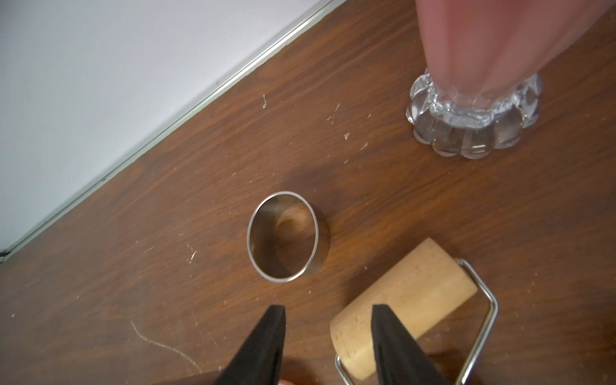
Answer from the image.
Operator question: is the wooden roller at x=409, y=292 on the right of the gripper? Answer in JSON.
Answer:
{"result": true}
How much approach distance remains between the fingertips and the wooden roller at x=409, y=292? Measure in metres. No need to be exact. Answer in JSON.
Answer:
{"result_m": 0.04}
